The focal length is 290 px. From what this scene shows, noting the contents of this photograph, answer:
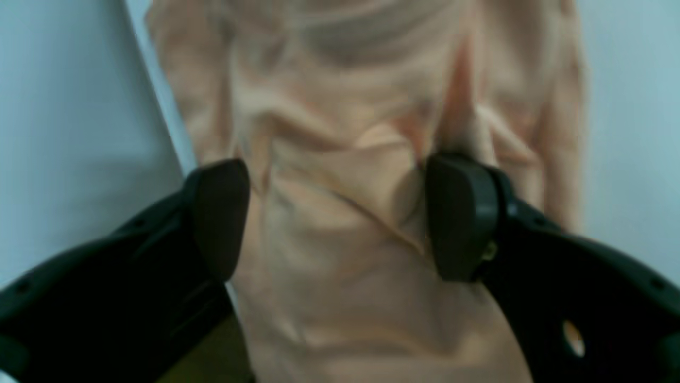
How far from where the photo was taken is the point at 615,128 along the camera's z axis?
0.326 ft

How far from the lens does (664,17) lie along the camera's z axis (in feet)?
0.28

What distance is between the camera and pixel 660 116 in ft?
0.31

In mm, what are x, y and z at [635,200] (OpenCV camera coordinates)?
(105, 2, 103)

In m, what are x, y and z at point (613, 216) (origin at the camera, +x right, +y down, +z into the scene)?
(0.099, 0.008, 0.105)

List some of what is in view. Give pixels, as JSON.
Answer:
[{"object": "T-shirt", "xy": [340, 123]}]

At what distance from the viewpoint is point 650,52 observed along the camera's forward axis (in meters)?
0.09

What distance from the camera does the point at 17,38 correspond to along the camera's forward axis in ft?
0.80

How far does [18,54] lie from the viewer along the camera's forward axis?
24.5 centimetres

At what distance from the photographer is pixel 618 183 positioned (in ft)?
0.34

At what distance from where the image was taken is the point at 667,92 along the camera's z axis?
9.1cm
